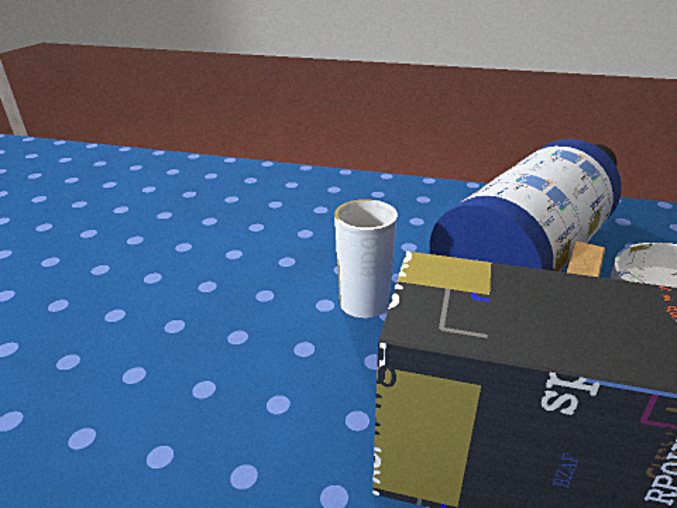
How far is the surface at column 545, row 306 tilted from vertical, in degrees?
90

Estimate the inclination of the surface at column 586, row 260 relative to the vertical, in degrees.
90

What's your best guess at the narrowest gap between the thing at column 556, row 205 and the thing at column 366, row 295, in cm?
2.4

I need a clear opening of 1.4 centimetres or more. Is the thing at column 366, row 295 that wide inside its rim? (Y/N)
Y.

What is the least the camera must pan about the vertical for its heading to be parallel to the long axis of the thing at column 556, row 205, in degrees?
42

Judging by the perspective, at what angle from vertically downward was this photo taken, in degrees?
57

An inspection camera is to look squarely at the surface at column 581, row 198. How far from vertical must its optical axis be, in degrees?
49

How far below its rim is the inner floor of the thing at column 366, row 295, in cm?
5.8

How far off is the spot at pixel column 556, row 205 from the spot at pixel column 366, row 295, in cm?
11.8

